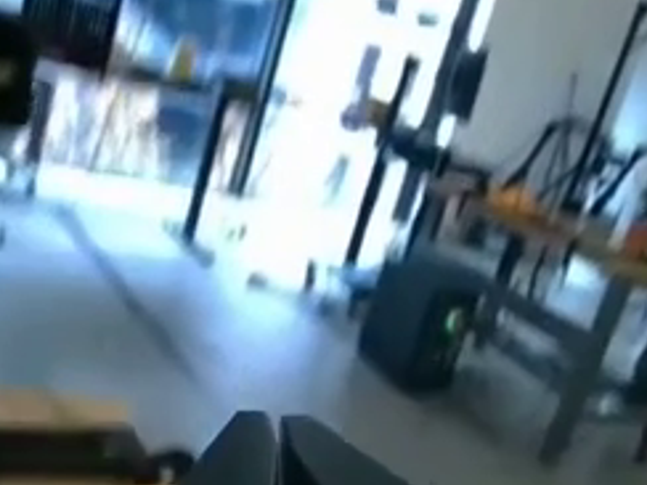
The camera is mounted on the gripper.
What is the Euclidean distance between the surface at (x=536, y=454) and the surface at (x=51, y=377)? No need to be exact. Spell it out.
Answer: Seven feet.
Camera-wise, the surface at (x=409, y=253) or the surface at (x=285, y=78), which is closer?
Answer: The surface at (x=409, y=253).
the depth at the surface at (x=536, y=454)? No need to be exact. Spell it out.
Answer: Thirteen feet.
